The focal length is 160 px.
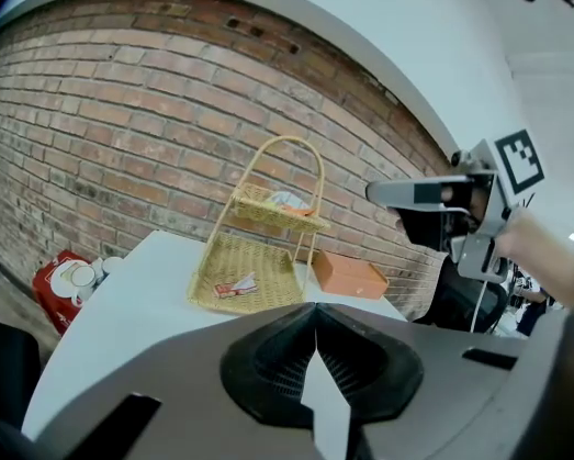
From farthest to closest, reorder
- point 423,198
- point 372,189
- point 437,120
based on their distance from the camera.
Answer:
1. point 437,120
2. point 372,189
3. point 423,198

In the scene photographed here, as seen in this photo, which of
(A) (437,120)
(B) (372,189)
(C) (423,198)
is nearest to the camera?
(C) (423,198)

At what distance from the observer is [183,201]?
435mm

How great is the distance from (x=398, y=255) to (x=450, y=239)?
2.372 feet

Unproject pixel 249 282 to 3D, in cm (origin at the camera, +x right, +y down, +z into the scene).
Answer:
(-8.1, 11.3, 34.9)

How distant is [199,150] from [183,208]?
163 millimetres

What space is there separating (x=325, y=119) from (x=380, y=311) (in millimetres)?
630

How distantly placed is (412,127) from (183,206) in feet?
2.798

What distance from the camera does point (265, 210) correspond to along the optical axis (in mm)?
235

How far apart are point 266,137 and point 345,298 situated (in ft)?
1.728

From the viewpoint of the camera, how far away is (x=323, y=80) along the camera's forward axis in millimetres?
374

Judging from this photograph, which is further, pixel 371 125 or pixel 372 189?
pixel 371 125

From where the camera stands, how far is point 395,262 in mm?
739

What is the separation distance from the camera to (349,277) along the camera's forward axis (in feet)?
1.528

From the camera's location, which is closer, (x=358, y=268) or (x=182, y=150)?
(x=182, y=150)

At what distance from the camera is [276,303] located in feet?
1.124

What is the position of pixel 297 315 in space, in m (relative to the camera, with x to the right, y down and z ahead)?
(0.005, 0.049, 0.089)

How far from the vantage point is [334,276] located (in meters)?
0.457

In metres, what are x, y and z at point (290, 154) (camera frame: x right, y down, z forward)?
(0.006, -0.216, 0.446)

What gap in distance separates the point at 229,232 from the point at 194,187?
16.3cm

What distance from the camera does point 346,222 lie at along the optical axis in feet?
1.888

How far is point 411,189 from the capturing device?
130 mm

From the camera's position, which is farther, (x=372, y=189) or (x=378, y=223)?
(x=378, y=223)
